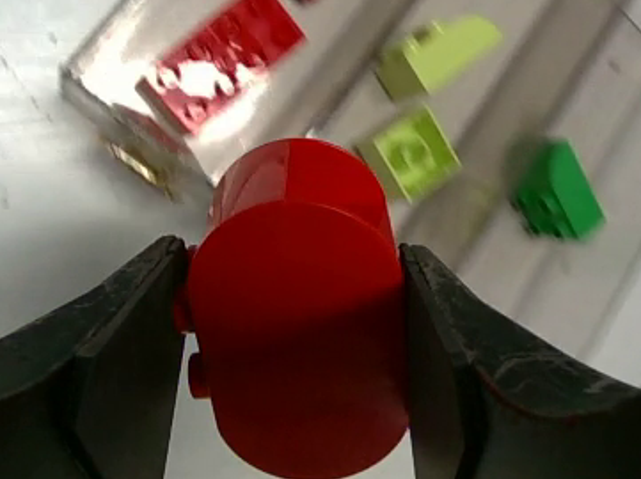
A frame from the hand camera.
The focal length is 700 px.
Operator: Pushing the pale green lego @ (437,50) from its right side in the image, would it travel toward the edge or the middle of the photo?
Robot: The middle
Operator: Starting from the centre of the picture, which direction leads toward the pale green lego @ (437,50), left or right?
Robot: Right
